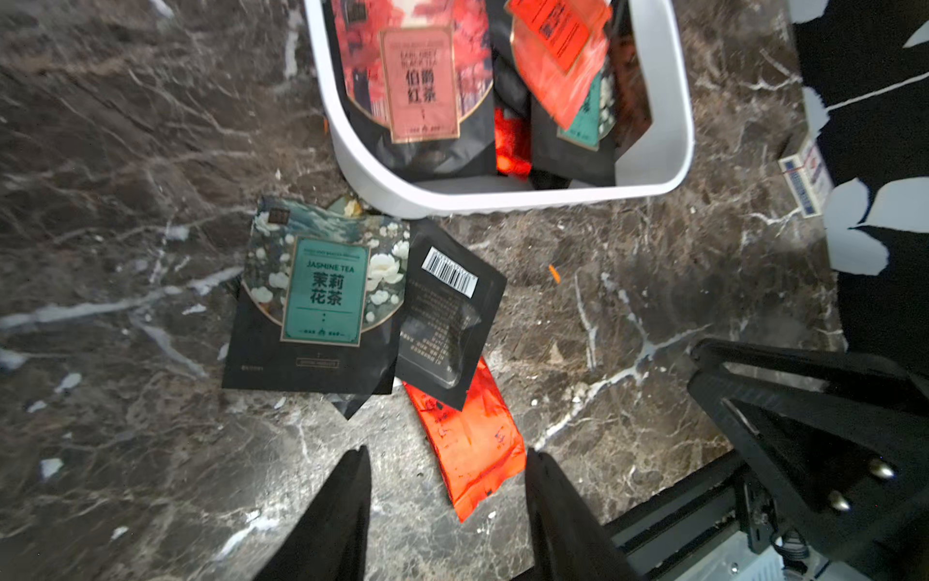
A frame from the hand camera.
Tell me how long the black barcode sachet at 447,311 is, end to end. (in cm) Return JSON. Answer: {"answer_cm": 8.8}
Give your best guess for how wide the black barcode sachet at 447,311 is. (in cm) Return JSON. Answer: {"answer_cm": 5.6}
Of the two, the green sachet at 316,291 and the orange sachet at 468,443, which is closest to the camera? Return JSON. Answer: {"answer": "green sachet"}
